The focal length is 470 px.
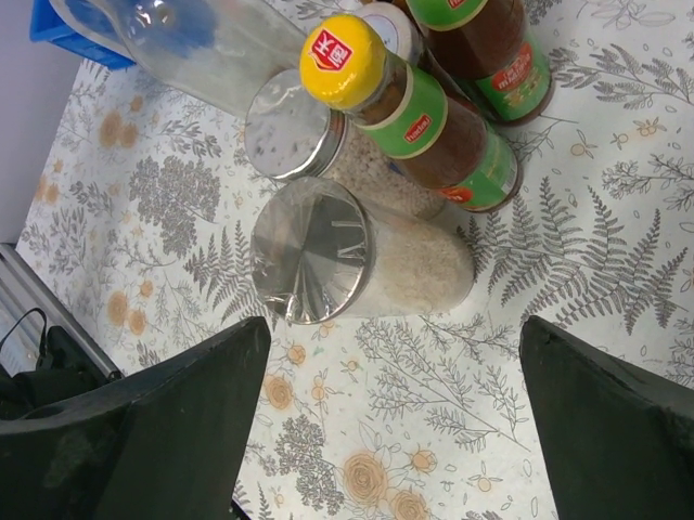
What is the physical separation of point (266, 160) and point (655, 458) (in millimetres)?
214

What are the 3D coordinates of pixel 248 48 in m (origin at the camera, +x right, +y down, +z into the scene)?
(-0.053, -0.115, 0.262)

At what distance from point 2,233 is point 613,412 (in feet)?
2.819

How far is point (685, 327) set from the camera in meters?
0.255

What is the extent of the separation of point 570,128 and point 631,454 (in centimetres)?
27.8

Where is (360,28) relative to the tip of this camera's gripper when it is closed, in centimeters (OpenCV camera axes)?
(-0.9, -10.4, 2.1)

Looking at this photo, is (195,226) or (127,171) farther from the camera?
(127,171)

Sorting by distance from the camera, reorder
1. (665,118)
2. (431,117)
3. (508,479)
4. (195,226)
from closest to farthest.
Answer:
(431,117)
(665,118)
(508,479)
(195,226)

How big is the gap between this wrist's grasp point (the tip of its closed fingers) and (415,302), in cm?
12.7

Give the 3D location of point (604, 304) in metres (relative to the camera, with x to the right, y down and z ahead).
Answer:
(0.163, 0.028, 0.281)

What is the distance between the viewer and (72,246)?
0.630 metres

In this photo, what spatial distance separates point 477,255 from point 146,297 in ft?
1.237

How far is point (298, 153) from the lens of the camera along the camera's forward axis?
0.233 m

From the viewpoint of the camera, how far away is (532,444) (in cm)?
29.8

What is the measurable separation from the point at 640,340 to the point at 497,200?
0.124m

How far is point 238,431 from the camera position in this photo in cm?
12.4

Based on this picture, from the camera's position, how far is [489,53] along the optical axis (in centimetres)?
23.4

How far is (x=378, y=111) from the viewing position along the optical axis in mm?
192

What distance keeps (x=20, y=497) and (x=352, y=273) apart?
15.4 centimetres

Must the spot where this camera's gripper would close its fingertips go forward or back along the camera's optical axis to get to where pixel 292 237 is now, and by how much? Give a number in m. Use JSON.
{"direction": "forward", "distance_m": 0.073}

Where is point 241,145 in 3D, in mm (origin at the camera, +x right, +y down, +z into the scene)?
(-103, -113, 475)

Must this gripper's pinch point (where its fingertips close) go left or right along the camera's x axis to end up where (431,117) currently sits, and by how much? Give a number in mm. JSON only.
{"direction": "right", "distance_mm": 23}

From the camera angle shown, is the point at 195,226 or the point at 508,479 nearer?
the point at 508,479

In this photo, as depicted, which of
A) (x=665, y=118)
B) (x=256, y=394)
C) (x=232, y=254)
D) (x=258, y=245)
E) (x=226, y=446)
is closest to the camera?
(x=226, y=446)

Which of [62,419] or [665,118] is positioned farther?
[665,118]

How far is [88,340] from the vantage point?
591 mm

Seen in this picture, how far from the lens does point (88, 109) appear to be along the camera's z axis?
638 mm
